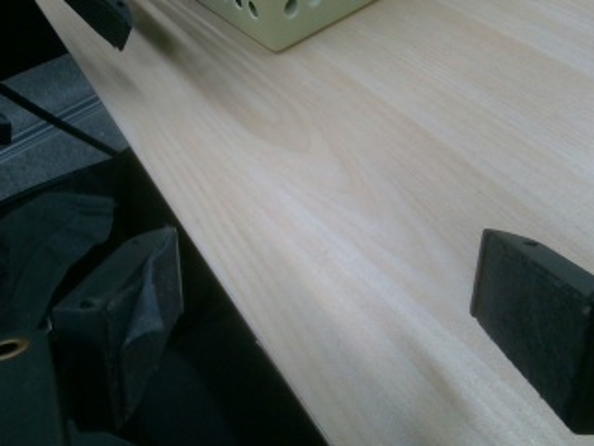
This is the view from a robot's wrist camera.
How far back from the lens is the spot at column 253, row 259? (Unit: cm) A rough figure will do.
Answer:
I'd say 15 cm.
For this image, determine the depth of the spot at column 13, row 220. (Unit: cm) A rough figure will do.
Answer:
Its depth is about 30 cm.
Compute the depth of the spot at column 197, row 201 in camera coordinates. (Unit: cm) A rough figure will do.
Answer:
About 17 cm from the camera.
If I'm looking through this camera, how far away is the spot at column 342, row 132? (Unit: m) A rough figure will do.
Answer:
Somewhere near 0.18 m.
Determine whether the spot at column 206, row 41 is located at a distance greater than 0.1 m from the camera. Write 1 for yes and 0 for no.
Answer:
1
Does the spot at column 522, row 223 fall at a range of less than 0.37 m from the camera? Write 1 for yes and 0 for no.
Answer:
1
